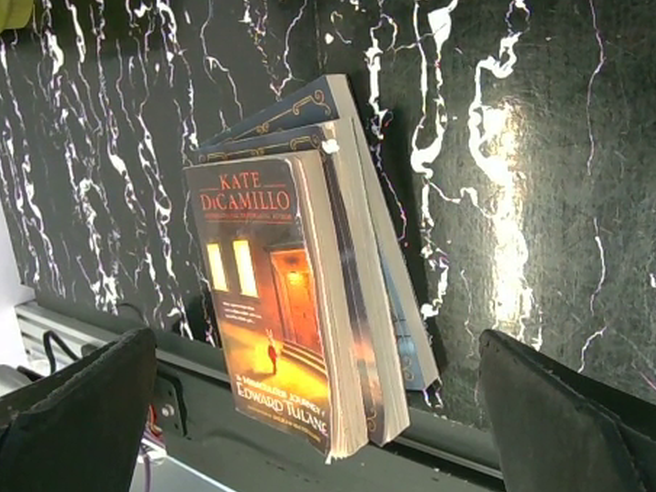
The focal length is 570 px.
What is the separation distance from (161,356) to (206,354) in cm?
8.2

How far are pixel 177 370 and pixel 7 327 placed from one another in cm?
41.0

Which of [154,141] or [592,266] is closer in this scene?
[592,266]

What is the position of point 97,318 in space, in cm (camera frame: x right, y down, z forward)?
(-28.1, 8.9, 68.5)

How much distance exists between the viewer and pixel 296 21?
38.6 cm

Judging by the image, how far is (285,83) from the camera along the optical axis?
0.406m

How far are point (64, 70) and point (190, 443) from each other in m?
0.417

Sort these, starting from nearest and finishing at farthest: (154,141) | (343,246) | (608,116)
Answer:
1. (608,116)
2. (343,246)
3. (154,141)

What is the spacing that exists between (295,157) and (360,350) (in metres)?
0.128

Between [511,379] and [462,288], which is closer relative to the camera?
[511,379]

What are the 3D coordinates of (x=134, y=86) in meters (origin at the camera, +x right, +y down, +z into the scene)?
(-0.176, -0.145, 0.518)

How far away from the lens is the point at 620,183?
0.285 metres

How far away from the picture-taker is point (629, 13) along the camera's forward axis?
0.265 meters

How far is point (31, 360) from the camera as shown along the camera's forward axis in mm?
862

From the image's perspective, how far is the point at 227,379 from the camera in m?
0.548

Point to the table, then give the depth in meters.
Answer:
(473, 260), 0.346 meters

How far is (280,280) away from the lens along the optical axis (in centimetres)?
37.1

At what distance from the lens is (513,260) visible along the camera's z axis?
331 millimetres
